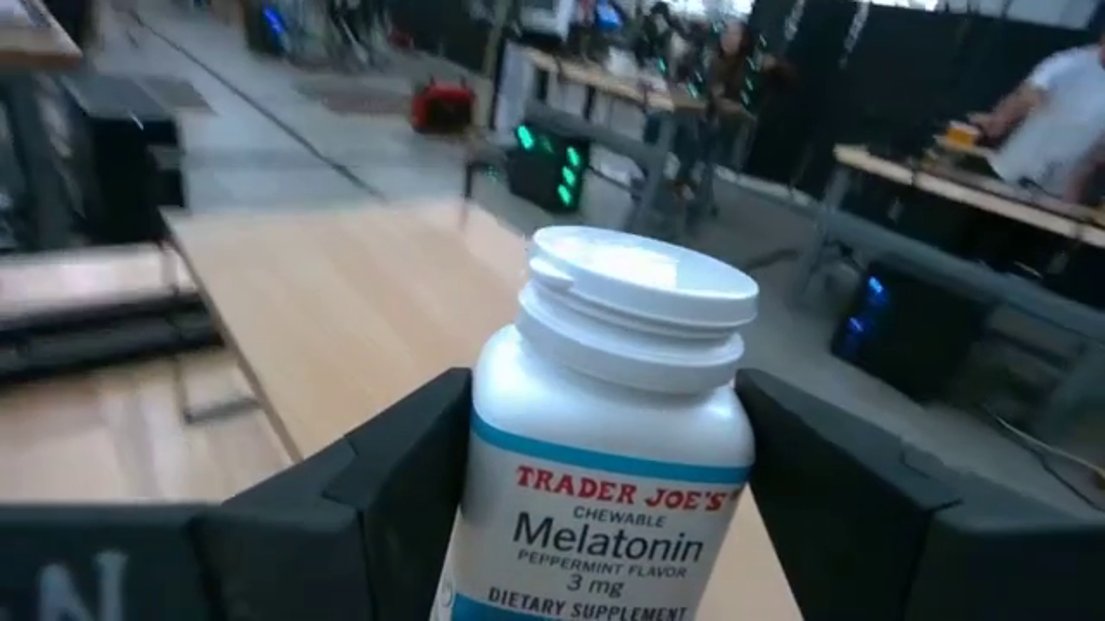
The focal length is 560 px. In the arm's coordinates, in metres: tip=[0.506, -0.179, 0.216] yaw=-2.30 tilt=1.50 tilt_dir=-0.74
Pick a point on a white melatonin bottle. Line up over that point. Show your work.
White melatonin bottle: pixel (608, 449)
Spot straight below the gripper: (605, 406)
Gap right in the picture ~ -0.003 m
Gap up in the picture ~ -0.023 m
Picture right, in the arm's axes = (cos(yaw), sin(yaw)) = (cos(-2.30), sin(-2.30)) = (-0.666, -0.746)
Picture up, in the arm's axes = (-sin(yaw), cos(yaw)) = (0.746, -0.666)
Move = gap right * picture right + gap up * picture up = -0.003 * (-0.666, -0.746) + (-0.023) * (0.746, -0.666) = (-0.015, 0.018) m
Target = tip + move = (0.506, -0.179) + (-0.015, 0.018) = (0.491, -0.161) m
Distance to move = sqrt((-0.015)**2 + 0.018**2) = 0.023 m
Lined up already (within 0.02 m)? 0.023 >= 0.02, so no
